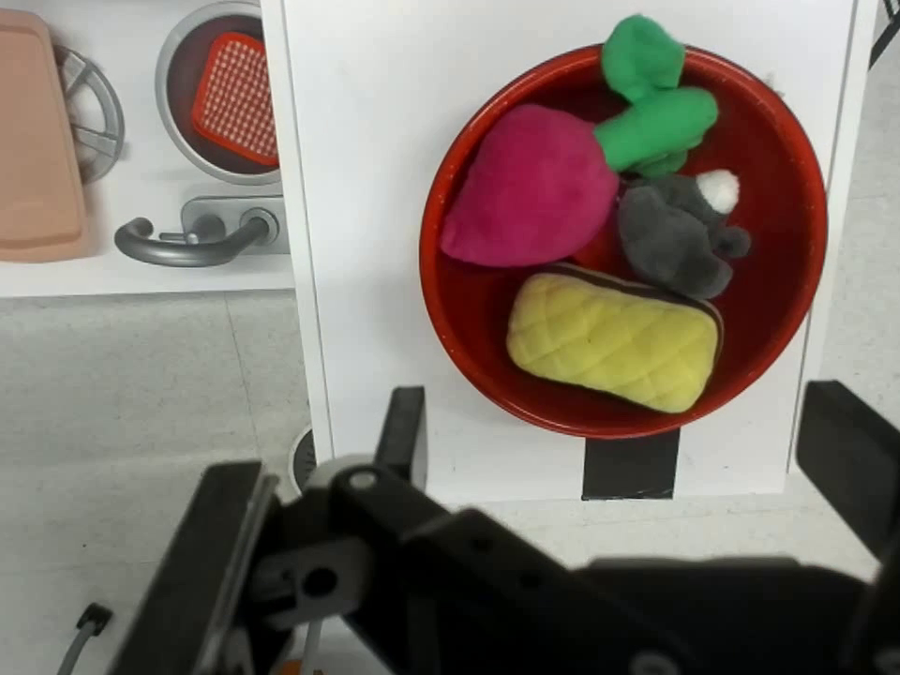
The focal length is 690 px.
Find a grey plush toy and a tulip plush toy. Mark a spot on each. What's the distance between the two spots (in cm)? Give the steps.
Grey plush toy: at (676, 240), depth ~ 26.7 cm
Tulip plush toy: at (535, 187), depth ~ 25.4 cm
Gap across the image ~ 5.8 cm
Depth gap = 26.7 - 25.4 = 1.3 cm
Total distance = sqrt(gap across the image**2 + depth gap**2) = sqrt(5.8**2 + 1.3**2) = 5.9 cm
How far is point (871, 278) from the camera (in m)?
1.214
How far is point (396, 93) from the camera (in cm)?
29.6
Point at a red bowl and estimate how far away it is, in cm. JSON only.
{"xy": [779, 271], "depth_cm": 28.2}
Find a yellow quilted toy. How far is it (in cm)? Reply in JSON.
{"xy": [615, 338], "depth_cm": 26.9}
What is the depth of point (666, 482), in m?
0.366
